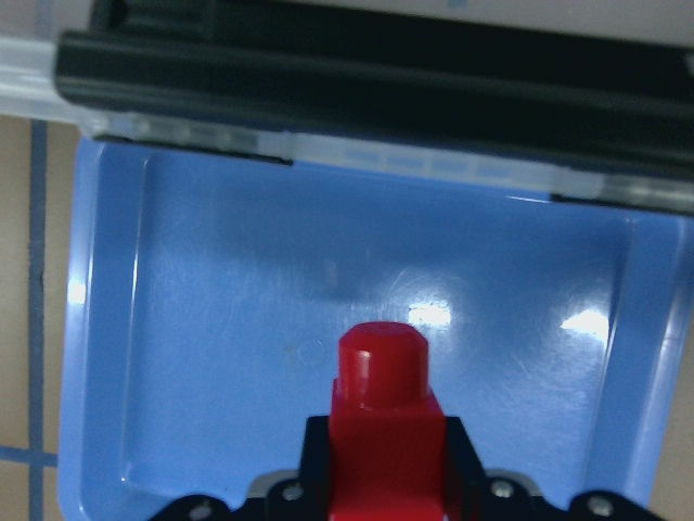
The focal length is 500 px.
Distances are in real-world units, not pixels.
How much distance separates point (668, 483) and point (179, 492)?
0.299 meters

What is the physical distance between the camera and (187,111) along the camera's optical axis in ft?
0.380

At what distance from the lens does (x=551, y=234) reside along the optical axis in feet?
0.934

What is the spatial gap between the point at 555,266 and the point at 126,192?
249 mm

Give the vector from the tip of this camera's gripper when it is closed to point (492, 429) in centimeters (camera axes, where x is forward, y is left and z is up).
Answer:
(14.0, -7.3, -4.3)

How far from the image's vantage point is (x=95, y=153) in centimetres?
26.6

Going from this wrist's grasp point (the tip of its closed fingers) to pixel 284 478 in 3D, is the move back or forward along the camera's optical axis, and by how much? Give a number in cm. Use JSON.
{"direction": "back", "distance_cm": 3.9}

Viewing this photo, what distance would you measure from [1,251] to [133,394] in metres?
0.118

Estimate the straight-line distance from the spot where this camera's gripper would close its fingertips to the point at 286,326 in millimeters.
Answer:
149

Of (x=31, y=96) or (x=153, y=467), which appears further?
(x=153, y=467)

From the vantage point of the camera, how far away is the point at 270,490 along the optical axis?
0.375 feet

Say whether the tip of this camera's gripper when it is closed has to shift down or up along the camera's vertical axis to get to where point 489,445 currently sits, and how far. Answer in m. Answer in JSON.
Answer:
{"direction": "down", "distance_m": 0.053}

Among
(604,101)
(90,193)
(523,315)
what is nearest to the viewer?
(604,101)

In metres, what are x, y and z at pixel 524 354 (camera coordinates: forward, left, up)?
(0.294, -0.101, -0.055)

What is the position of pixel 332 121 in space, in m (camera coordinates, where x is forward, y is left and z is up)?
(0.113, 0.004, 0.031)

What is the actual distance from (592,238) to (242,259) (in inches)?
7.93

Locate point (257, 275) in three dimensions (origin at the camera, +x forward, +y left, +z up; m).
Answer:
(0.296, 0.056, -0.009)

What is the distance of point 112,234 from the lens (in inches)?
11.16

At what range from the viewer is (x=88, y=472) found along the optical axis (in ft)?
0.975

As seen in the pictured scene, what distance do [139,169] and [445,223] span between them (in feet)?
0.588

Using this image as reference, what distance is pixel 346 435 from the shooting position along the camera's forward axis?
14.3cm

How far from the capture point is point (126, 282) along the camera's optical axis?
11.70 inches

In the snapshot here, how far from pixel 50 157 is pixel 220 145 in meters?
0.224

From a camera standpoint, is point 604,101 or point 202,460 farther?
point 202,460

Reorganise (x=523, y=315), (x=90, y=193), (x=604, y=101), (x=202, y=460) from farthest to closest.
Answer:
(x=202, y=460) → (x=523, y=315) → (x=90, y=193) → (x=604, y=101)

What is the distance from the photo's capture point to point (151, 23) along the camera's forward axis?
11.6 cm

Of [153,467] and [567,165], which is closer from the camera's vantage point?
[567,165]
